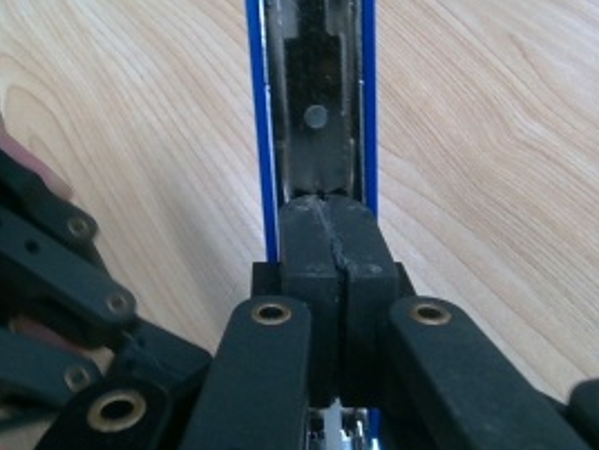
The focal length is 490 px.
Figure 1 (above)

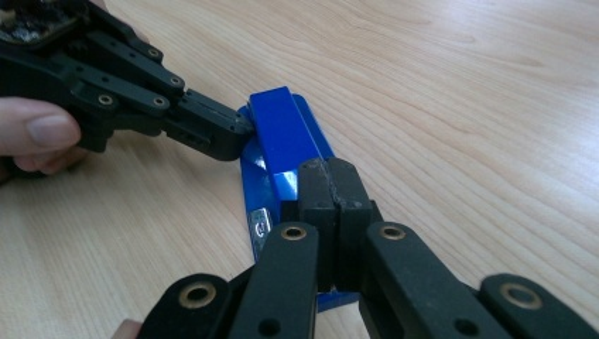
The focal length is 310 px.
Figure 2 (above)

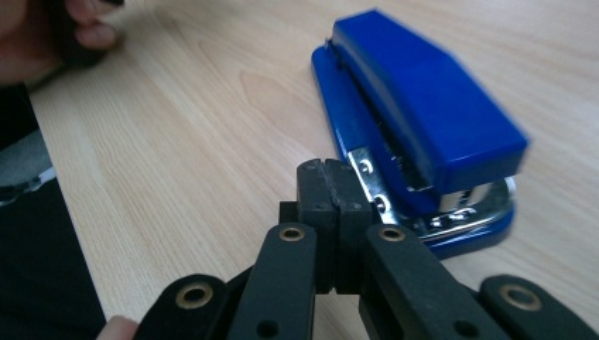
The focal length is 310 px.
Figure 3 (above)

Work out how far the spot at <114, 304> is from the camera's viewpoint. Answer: 13.2 cm
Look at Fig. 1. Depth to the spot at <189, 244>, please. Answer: 18.5 cm
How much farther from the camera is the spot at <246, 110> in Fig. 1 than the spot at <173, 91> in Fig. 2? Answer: 6.5 cm
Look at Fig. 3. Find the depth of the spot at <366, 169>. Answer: 12.9 cm
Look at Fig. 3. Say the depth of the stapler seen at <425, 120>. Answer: 8.4 cm
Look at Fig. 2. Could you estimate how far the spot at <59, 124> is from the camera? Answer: 12.7 cm
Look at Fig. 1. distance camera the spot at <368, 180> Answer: 10.6 cm
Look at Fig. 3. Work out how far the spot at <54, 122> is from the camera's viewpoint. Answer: 21.3 cm
